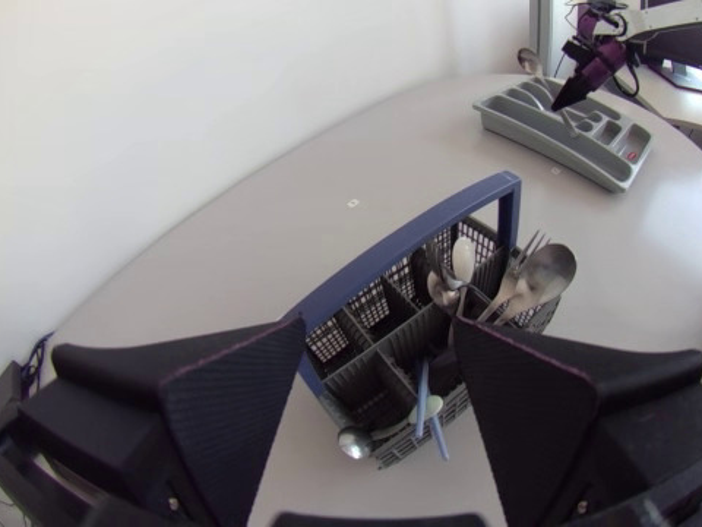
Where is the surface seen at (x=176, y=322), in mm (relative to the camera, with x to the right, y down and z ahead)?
(-287, 100, 486)

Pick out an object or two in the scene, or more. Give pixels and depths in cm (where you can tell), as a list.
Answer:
- grey organizer [536, 135]: 51.7 cm
- spoon [464, 262]: 27.0 cm
- fork [530, 245]
- table [217, 220]: 62.8 cm

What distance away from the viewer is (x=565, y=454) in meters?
0.044

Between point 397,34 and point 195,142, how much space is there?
1.879ft

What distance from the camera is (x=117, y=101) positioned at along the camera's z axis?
0.446 meters

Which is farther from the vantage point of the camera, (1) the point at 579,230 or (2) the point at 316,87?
(2) the point at 316,87

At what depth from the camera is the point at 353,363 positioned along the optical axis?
0.861ft

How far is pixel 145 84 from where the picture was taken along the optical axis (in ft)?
1.520

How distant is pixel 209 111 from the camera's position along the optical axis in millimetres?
577

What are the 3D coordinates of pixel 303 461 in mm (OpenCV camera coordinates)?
(-57, 222, 321)

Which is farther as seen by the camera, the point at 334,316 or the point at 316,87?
the point at 316,87

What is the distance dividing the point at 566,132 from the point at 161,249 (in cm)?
84.4

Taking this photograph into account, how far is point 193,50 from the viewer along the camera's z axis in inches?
18.99

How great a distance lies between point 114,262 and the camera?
1.988 feet

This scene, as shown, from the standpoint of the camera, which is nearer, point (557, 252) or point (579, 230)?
point (557, 252)

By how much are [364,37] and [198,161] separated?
1.603 feet

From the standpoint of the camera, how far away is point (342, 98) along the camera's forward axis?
74.5 cm

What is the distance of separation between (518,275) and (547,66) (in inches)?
35.62
